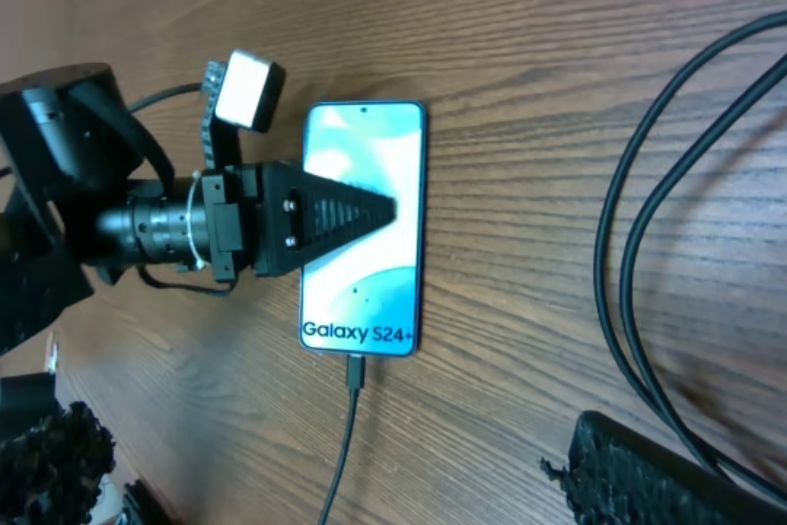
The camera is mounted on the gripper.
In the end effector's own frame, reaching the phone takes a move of 0.5 inches right, 0.7 inches up and 9.4 inches forward.
